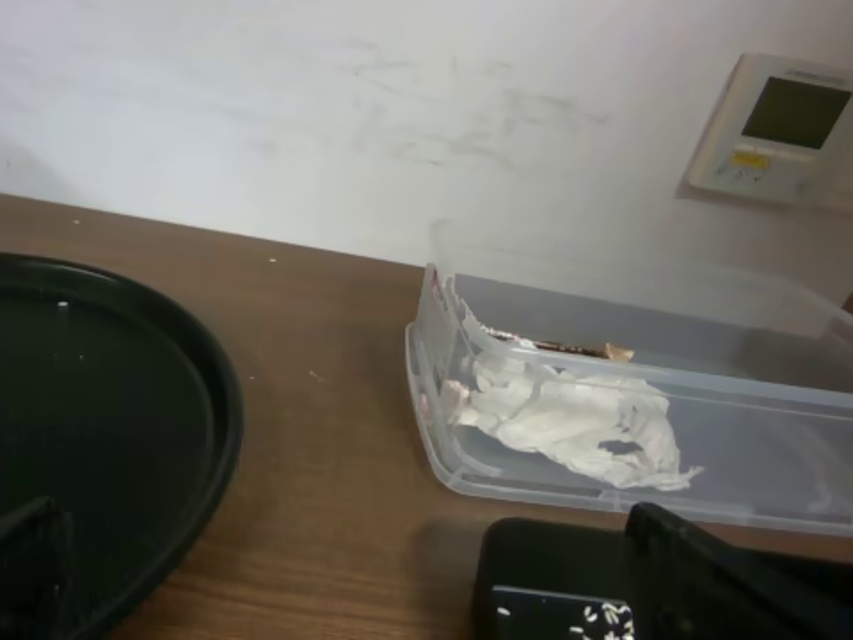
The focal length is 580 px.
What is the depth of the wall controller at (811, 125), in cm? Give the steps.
Real size ≈ 12.6 cm
Opposite edges: (796, 204), (824, 66)
Size in pixels = √((824 - 796)² + (204 - 66)²) = 141 px
Depth = focal length · real size / size in pixels = 580 · 12.6 / 141 = 51.8 cm
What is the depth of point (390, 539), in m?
0.307
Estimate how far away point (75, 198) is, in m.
0.613
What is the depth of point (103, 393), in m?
0.364
